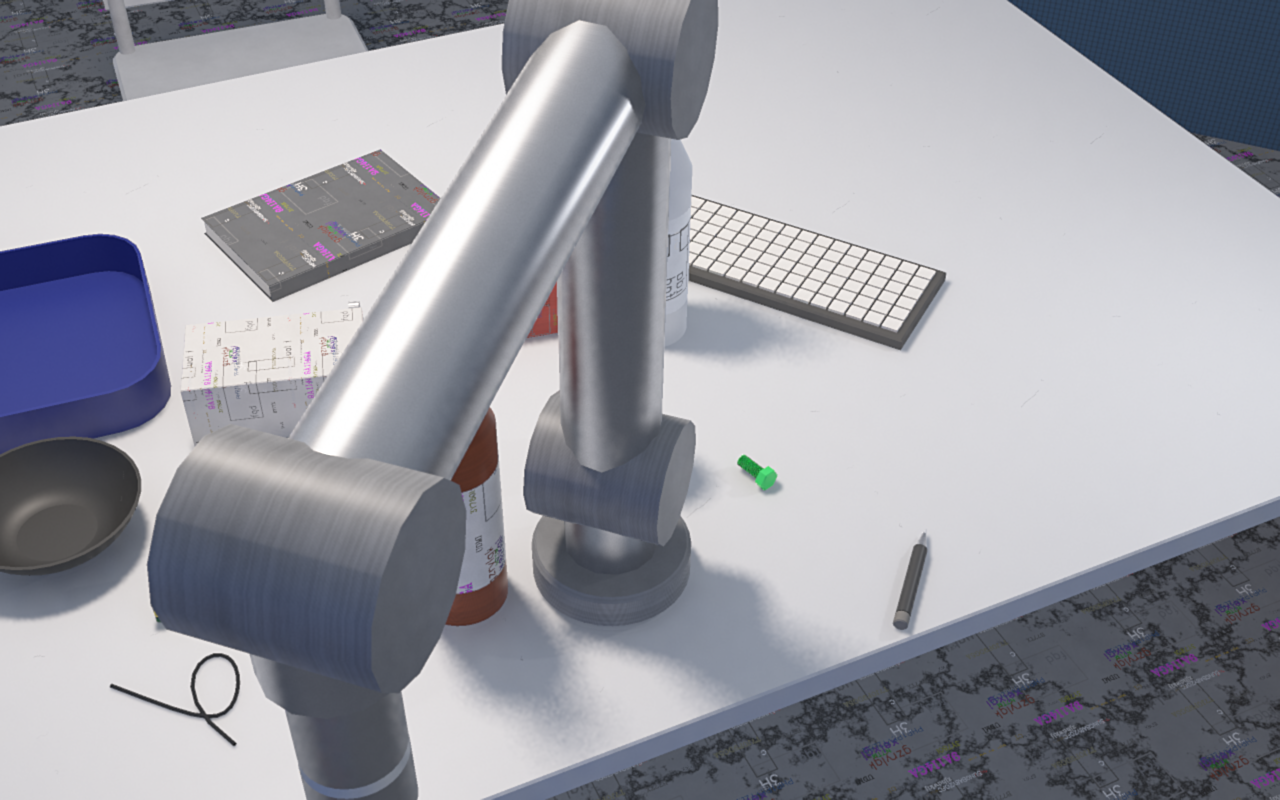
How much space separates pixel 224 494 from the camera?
25.67 inches

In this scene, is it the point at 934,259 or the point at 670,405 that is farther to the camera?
the point at 934,259

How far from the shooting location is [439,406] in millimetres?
714

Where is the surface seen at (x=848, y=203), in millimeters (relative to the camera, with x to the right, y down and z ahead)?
(232, -219, 1660)

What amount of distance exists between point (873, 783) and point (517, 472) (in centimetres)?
100.0

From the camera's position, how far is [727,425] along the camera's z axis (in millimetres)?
1385

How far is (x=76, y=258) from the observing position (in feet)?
5.015

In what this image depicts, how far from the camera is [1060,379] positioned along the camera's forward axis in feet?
4.721

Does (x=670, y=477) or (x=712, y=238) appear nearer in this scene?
(x=670, y=477)

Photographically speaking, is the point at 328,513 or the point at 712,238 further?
the point at 712,238

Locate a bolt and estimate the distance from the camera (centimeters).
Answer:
(758,472), 132.0 centimeters

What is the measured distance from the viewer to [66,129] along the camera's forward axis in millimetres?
1760

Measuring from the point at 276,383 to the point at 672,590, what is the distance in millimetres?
405

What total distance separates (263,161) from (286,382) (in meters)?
0.482

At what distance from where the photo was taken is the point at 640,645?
3.904 feet

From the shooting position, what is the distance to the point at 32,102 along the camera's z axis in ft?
11.341

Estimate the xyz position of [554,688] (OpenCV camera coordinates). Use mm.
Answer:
(-66, 224, 1157)

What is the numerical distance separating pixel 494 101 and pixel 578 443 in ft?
2.679
